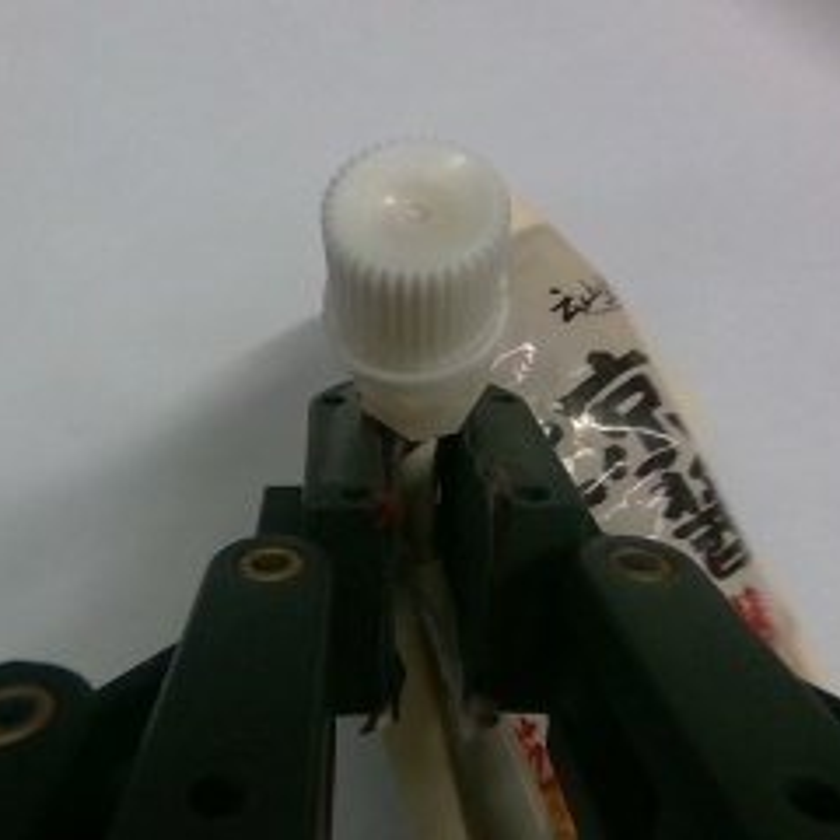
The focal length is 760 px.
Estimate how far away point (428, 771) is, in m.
0.093
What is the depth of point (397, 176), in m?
0.080
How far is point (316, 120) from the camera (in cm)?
18.2
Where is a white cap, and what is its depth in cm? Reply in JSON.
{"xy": [414, 222], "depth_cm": 7.7}
